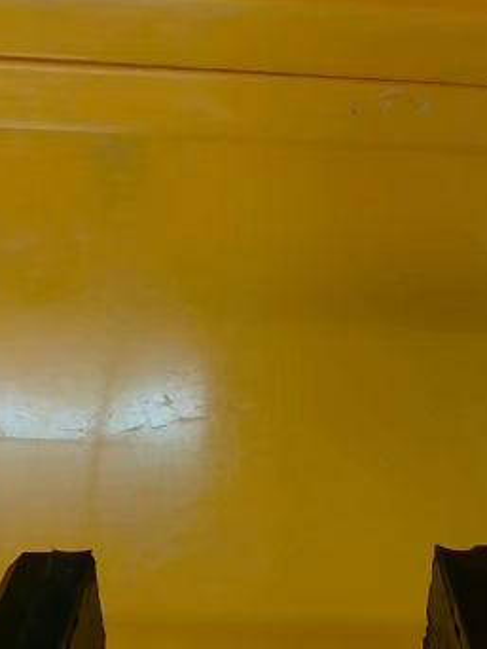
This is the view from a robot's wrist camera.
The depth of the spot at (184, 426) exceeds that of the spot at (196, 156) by 5.4 centimeters.
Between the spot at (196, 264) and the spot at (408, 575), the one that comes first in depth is the spot at (196, 264).
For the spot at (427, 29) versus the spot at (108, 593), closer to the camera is the spot at (427, 29).
